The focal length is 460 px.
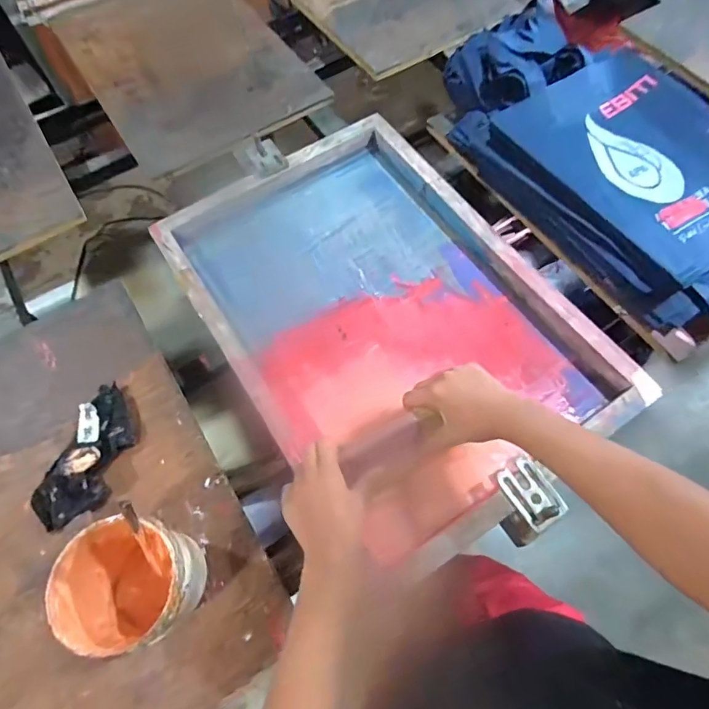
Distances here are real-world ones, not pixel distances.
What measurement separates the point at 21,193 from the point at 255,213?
46.3cm

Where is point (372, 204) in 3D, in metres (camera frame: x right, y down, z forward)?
(0.031, -0.261, 0.798)

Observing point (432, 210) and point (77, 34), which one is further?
point (77, 34)

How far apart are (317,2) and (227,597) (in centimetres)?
123.7

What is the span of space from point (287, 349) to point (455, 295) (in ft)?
0.881

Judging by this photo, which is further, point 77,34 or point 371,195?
point 77,34

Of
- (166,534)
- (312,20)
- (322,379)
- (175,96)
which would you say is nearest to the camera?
(166,534)

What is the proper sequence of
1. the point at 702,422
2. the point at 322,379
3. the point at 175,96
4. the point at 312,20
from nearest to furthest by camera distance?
1. the point at 322,379
2. the point at 175,96
3. the point at 312,20
4. the point at 702,422

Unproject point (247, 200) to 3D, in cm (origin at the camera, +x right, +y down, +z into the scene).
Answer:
(-18.2, -26.0, 77.9)

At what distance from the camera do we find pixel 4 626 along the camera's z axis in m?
0.547

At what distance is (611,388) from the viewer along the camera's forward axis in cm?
63.4

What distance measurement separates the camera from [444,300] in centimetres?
70.7

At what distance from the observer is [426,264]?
2.436 ft

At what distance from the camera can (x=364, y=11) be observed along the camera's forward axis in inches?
41.02

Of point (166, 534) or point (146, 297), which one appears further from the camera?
point (146, 297)

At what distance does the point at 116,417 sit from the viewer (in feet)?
2.114

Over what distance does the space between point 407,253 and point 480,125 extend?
10.56 inches

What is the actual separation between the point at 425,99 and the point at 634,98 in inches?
55.38

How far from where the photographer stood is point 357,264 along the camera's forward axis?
747 mm

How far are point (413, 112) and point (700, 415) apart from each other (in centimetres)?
164.7

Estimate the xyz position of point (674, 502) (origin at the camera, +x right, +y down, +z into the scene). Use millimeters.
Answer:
(259, 120, 373)

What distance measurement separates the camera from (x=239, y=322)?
0.692m

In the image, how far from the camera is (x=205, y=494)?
0.605 meters
